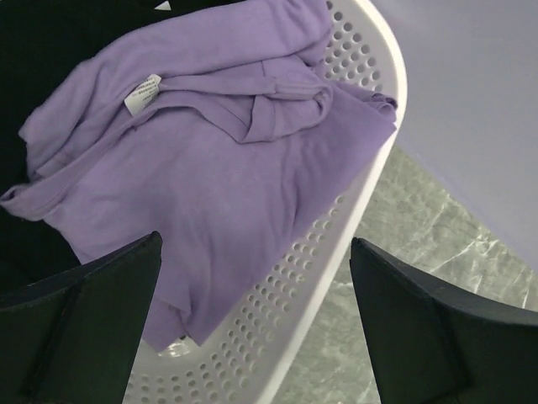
Query: How far ahead along the tool axis is the basket at pixel [329, 263] from the TCP? Use a full sentence.
Result: Along the gripper's pointing direction, the basket at pixel [329, 263] lies ahead of the fingertips by 37mm.
Query: How far must the arm move sideways so the gripper is aligned with the basket at pixel [329, 263]? Use a full sentence.
Result: The side-to-side move that centers the gripper on the basket at pixel [329, 263] is 50mm right.
